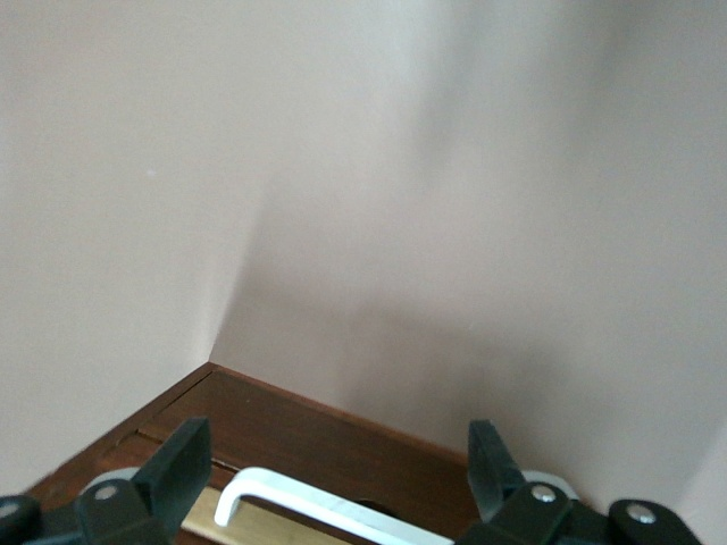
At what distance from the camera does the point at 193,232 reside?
370 mm

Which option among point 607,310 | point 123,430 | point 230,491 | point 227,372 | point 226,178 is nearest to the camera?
point 230,491

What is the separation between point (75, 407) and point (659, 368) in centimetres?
51.8

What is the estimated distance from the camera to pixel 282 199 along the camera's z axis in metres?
0.352

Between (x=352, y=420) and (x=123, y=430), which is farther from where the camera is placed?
(x=352, y=420)

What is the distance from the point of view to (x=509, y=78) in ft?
1.012

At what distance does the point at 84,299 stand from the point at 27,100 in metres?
0.176

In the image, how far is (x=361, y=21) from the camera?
1.041 ft

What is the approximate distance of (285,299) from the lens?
367 mm

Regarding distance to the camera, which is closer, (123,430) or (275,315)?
(123,430)

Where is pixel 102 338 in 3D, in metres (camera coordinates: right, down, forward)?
(-0.246, 0.057, 0.406)

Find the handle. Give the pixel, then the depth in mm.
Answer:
[328,511], 217 mm

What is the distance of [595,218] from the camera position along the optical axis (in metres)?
0.316

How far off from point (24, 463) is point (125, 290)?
23.5 centimetres

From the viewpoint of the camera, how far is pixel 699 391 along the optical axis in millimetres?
327

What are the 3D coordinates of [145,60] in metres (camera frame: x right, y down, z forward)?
(-0.177, -0.173, 0.349)

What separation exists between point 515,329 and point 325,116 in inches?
8.63

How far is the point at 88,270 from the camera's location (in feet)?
1.295
